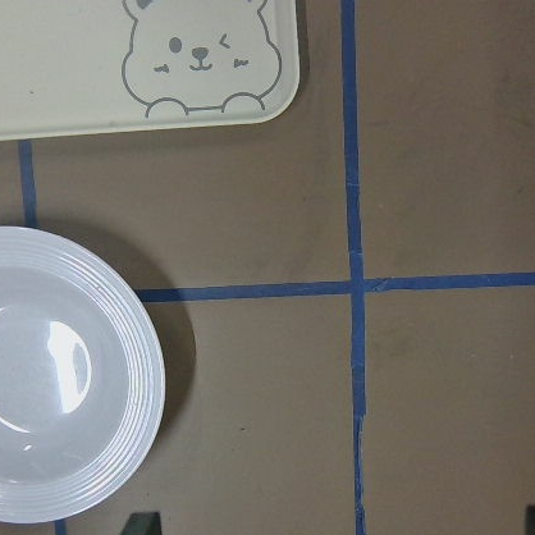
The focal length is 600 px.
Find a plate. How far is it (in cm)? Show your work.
Location: (140, 371)
Edges: (24, 228), (24, 522)
Span in the image = 522 − 228 = 294 px
Actual span ≈ 22.4 cm
Depth = focal length × actual span / span in the image = 600 × 22.4 / 294 = 45.7 cm
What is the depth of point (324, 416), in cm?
47.0
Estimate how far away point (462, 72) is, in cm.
43.0
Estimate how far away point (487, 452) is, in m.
0.472
